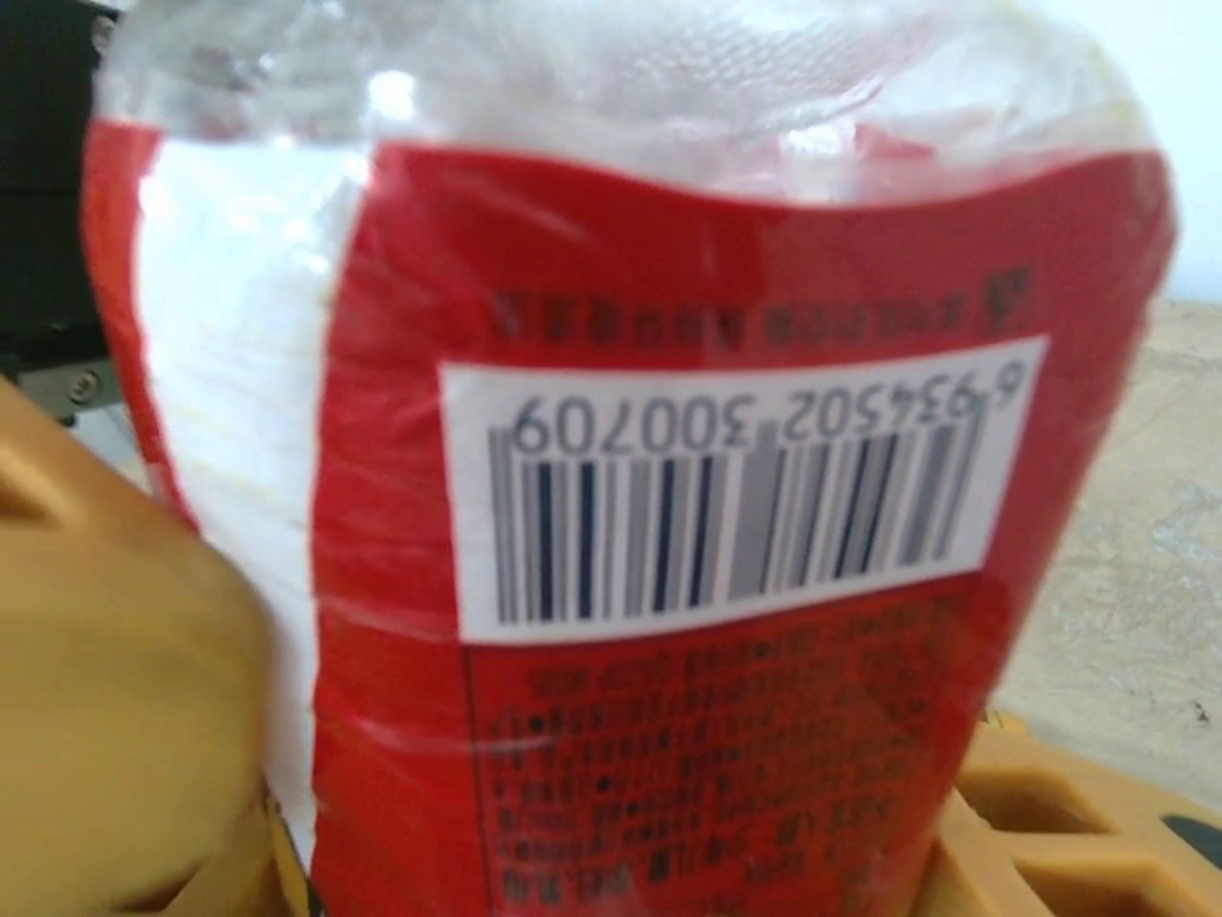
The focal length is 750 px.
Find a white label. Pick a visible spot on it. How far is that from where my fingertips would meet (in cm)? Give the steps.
Where the fingertips would meet: pixel (611, 725), depth ~ 9.4 cm
White label: pixel (631, 505), depth ~ 4.7 cm
Ahead = object depth - fingertip depth = 4.7 - 9.4 = -4.7 cm
Right of the fingertips ~ 0.1 cm
Down from the fingertips ~ -3.1 cm
Distance = sqrt(ahead**2 + right**2 + down**2) = sqrt((-4.7)**2 + 0.1**2 + (-3.1)**2) = 5.6 cm
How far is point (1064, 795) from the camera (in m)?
0.064
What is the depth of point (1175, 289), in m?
0.534
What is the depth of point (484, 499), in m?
0.046
